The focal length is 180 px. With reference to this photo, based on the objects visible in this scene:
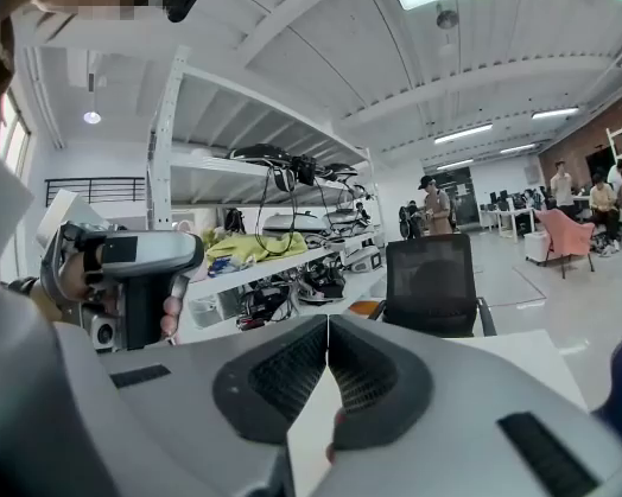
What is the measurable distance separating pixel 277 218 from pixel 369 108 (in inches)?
100.47

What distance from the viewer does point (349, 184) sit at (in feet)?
4.60

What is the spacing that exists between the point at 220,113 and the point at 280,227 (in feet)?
2.52

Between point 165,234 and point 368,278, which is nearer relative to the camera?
point 165,234

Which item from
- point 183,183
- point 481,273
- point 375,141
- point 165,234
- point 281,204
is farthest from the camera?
point 375,141

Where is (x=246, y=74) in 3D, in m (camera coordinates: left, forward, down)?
(0.686, 1.236, -1.659)

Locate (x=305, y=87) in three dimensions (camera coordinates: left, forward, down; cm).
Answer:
(12.0, 175.2, -203.3)

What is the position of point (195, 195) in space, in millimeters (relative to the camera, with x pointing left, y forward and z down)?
(660, 904, -285)

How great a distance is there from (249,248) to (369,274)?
4.321 feet

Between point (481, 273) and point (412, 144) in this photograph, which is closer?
point (481, 273)

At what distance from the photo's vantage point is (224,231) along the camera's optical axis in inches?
41.52

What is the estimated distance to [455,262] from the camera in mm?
787

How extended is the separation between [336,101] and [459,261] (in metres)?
2.65

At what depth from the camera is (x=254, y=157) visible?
86.3cm

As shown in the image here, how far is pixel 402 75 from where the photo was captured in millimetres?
1509

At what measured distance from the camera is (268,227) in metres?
1.14

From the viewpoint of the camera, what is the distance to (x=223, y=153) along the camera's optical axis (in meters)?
1.22

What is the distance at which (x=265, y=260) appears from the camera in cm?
85.0

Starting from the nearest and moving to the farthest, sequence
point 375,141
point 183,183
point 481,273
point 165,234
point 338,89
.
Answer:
1. point 165,234
2. point 183,183
3. point 338,89
4. point 481,273
5. point 375,141

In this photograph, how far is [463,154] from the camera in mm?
3608

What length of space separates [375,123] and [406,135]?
3.607 ft

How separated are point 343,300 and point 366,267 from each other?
69.2cm

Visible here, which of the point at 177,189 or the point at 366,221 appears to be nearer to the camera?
the point at 177,189
